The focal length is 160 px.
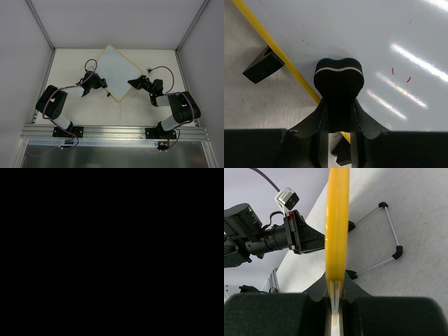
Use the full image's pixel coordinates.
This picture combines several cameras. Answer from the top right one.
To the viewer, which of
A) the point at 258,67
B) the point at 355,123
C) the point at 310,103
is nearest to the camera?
the point at 355,123

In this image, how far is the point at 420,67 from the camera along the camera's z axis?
13.9 cm

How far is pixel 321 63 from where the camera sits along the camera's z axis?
12.9 centimetres

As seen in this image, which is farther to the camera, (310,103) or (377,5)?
(310,103)

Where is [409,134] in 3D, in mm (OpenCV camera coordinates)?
(16, 11, 34)

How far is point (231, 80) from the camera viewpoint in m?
0.134

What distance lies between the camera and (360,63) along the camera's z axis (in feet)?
0.451

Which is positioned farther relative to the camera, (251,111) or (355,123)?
(251,111)

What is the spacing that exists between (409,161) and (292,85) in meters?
0.147

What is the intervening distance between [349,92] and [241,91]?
92 millimetres

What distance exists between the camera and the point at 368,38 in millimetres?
128

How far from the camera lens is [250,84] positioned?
0.469 feet

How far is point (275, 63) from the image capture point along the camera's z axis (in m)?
0.126

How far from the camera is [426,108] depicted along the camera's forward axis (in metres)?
0.157

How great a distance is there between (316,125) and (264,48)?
3.71 inches

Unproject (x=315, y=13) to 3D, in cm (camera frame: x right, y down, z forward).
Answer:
(-1.5, -5.2, 11.8)

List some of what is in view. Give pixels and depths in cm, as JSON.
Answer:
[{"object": "whiteboard", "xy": [374, 22], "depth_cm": 12.2}]

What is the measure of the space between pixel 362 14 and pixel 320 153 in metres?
0.100
